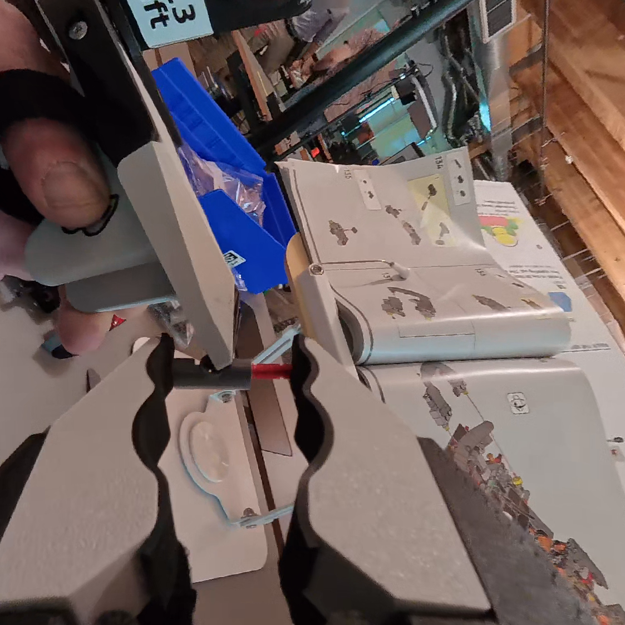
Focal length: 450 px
estimated depth of pixel (174, 482) - 36 cm
camera depth of pixel (462, 199) - 51 cm
viewer distance to pixel (618, 6) - 518 cm
true distance pixel (341, 487) to pixel (550, 452) - 33 cm
